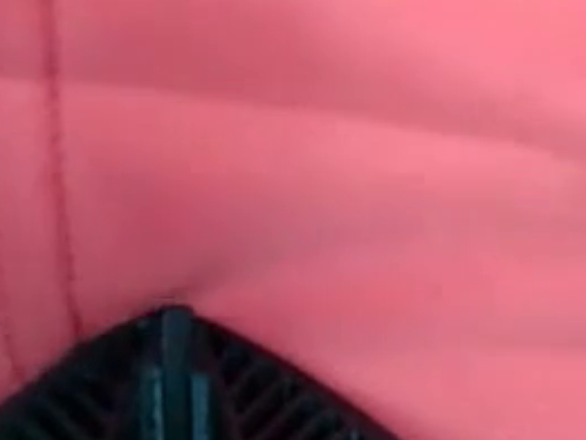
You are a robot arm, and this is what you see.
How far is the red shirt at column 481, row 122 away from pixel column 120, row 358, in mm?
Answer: Straight line: 51 mm.
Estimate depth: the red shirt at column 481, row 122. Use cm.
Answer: The red shirt at column 481, row 122 sits about 12.3 cm away.
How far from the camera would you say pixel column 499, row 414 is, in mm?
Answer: I'd say 140 mm.
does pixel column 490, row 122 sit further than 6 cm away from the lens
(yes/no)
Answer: yes
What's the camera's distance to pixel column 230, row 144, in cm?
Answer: 12.0 cm or so.
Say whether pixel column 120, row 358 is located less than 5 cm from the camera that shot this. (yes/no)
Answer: no
